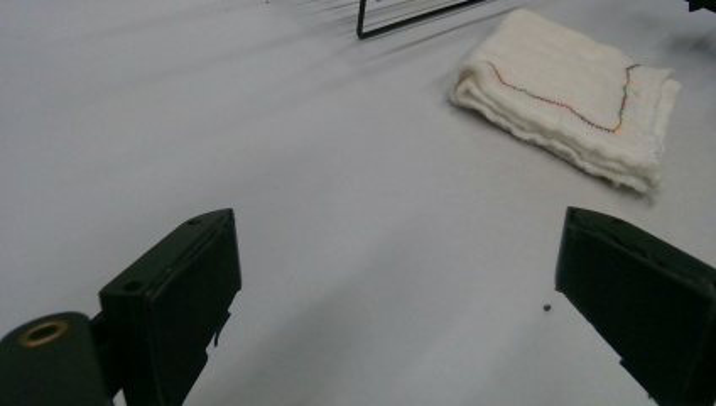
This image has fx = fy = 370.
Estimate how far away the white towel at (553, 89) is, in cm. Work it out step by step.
Real span ≈ 13.9 cm
Edge pixels: (472, 55), (665, 136)
Span in the image = √((665 − 472)² + (136 − 55)²) = 209 px
Distance from the camera = focal length × real span ÷ span in the image = 370 × 13.9 ÷ 209 = 24.6 cm
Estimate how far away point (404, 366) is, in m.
0.14
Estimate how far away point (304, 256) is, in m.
0.16
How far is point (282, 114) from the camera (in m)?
0.22
